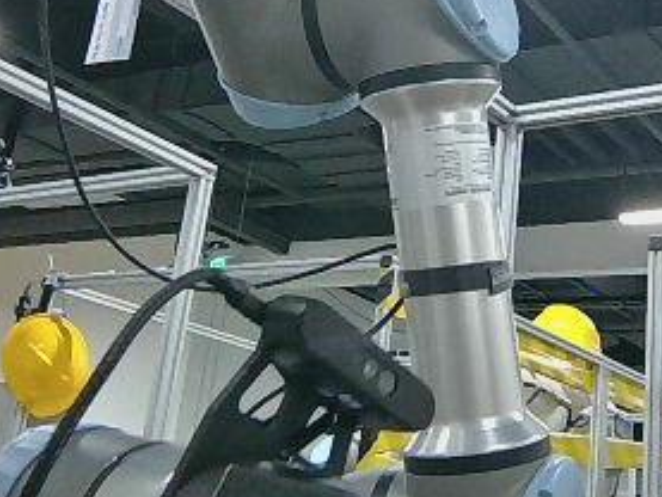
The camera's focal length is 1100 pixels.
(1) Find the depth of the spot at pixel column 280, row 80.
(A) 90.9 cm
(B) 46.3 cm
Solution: (A) 90.9 cm
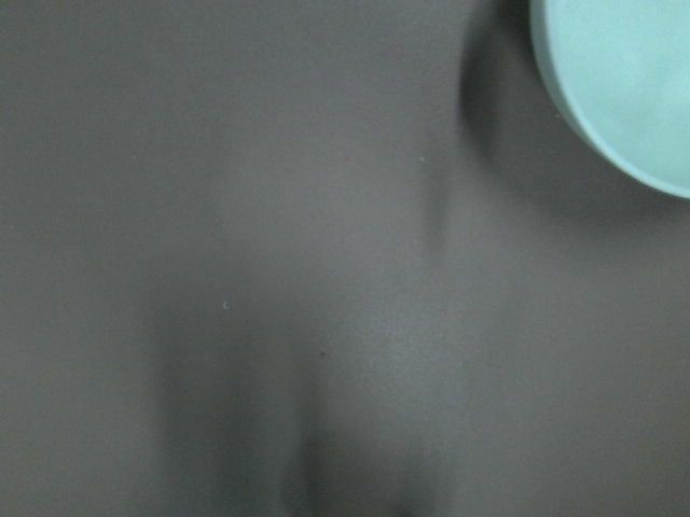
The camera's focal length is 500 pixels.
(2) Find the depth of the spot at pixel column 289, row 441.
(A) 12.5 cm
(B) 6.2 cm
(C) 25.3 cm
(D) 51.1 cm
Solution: (C) 25.3 cm
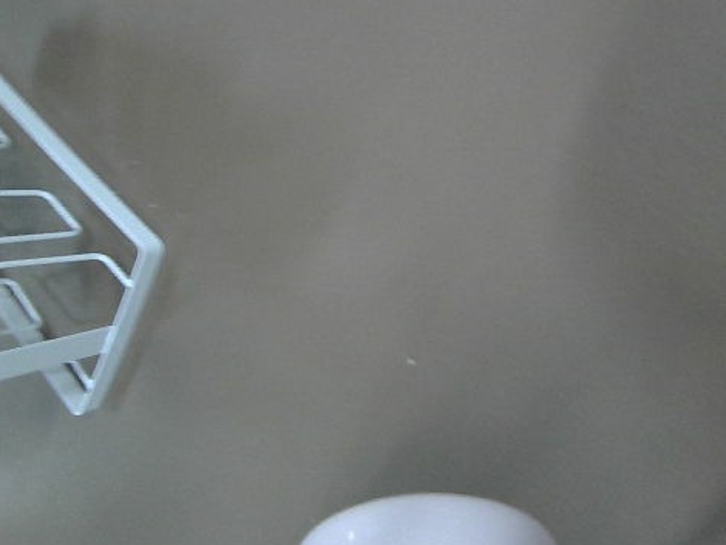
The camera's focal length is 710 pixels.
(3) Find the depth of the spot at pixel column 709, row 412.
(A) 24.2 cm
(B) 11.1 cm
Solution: (A) 24.2 cm
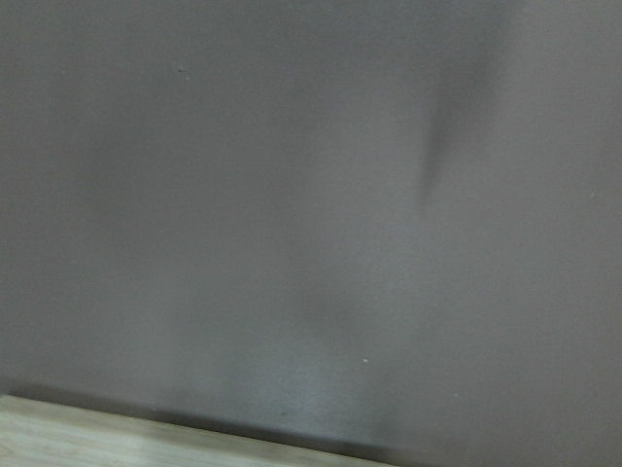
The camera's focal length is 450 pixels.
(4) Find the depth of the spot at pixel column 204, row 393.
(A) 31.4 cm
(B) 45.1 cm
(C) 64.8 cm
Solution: (A) 31.4 cm
